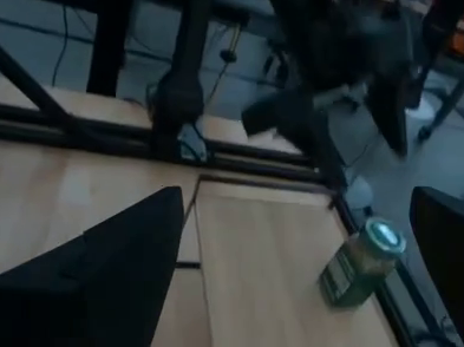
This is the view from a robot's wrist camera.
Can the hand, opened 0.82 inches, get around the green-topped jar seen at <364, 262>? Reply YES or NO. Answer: NO
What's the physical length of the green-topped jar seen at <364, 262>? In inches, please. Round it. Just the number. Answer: 4
